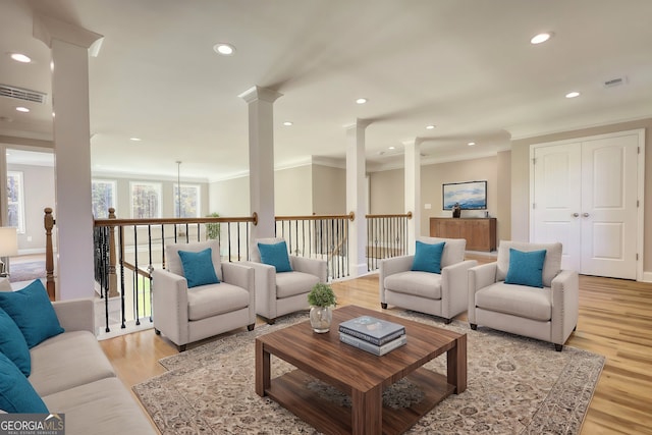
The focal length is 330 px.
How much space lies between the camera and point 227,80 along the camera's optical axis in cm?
358

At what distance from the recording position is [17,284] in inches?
206

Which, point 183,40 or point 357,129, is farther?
point 357,129

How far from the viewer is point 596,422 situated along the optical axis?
1.76m

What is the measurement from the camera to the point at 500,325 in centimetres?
286

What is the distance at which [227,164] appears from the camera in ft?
31.4

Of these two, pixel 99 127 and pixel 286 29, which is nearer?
pixel 286 29

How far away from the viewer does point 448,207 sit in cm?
849

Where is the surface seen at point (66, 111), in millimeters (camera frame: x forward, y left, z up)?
(2568, 2036, 832)

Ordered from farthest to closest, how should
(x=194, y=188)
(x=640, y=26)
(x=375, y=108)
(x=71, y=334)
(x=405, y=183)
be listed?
(x=194, y=188), (x=405, y=183), (x=375, y=108), (x=640, y=26), (x=71, y=334)

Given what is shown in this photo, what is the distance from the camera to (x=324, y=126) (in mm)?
5496

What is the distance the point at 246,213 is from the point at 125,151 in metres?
4.24

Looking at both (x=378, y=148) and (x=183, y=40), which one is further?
(x=378, y=148)

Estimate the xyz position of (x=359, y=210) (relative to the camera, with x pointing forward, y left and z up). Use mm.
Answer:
(5367, -543, 117)

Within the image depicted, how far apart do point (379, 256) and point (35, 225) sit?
9484mm

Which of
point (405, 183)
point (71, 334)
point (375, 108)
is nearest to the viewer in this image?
point (71, 334)

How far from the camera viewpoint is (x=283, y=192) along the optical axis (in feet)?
30.4

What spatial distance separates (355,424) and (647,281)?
5716mm

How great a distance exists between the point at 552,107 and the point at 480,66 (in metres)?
2.11

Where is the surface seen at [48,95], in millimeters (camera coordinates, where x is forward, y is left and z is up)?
(3959, 3361, 1480)

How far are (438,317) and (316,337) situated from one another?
1873mm

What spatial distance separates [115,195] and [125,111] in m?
7.05

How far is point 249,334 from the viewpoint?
3.01 metres
